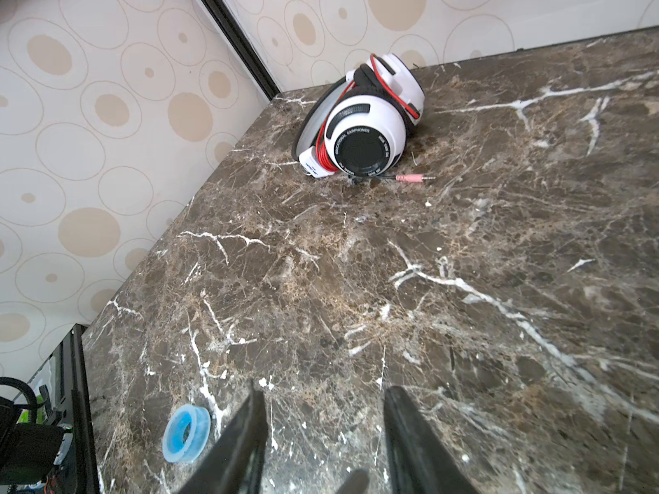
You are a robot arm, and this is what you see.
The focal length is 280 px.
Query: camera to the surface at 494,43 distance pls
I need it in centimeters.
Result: 39.9cm
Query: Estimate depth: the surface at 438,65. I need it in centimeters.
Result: 42.9cm
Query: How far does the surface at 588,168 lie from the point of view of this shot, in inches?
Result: 9.4in
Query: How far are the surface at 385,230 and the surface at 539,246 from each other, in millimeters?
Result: 139mm
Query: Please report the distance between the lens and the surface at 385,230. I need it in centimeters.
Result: 31.5cm
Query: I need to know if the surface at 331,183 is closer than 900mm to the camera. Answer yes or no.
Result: yes
